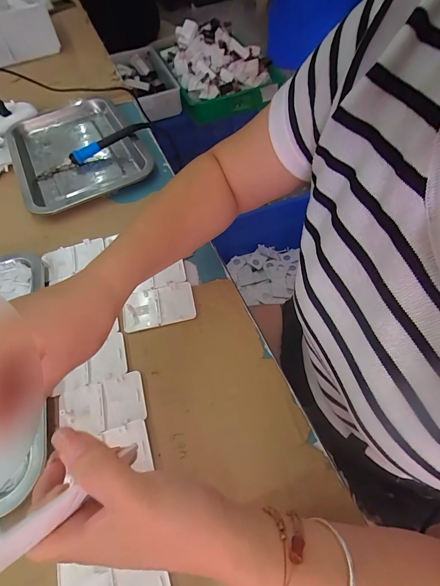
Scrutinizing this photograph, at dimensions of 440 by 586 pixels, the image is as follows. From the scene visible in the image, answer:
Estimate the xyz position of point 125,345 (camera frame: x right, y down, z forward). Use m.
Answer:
(-0.109, 0.061, 0.356)

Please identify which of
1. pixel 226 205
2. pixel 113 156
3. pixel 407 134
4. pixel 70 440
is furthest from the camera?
pixel 113 156

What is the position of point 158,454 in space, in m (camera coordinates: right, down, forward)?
(-0.058, 0.153, 0.292)

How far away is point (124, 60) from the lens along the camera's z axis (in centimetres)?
152.1

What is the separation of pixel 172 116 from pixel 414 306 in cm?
148.0

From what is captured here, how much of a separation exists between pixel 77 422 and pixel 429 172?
1.188 feet

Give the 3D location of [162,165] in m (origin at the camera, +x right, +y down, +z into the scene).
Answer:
(-0.099, -0.221, 0.537)

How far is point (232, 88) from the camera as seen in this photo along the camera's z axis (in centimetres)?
133.6

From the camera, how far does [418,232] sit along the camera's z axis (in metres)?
0.19

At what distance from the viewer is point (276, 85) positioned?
1319 mm

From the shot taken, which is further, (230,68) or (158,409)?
(230,68)

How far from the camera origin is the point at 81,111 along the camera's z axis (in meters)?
0.65

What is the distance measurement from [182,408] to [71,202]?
1.177ft

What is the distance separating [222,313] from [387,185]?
0.714 feet

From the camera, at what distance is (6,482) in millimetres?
281

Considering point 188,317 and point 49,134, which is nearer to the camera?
point 188,317

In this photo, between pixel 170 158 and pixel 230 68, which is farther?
pixel 230 68

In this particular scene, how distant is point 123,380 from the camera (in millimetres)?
330

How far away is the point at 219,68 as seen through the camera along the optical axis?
1.31 metres

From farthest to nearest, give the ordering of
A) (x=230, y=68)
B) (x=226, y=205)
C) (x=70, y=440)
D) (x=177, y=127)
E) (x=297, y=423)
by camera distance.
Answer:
(x=177, y=127) → (x=230, y=68) → (x=226, y=205) → (x=297, y=423) → (x=70, y=440)

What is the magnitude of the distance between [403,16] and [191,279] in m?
0.30

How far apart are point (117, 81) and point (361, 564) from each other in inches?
36.92

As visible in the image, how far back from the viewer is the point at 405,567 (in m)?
0.20
